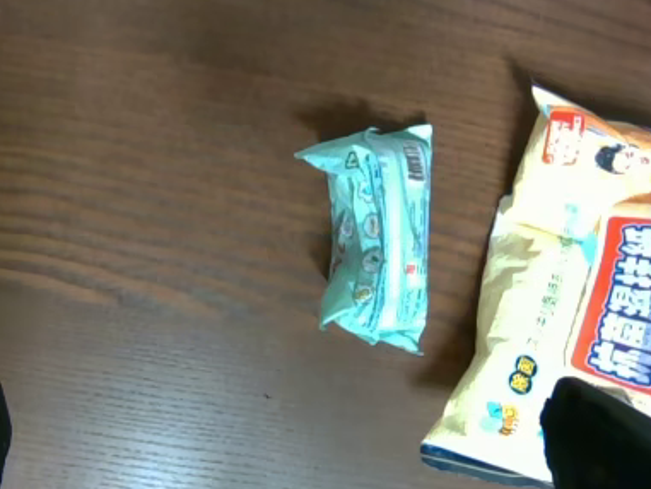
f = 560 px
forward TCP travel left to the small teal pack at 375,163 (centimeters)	19.3
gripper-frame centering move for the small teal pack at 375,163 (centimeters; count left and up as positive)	[-5.3, -2.8]
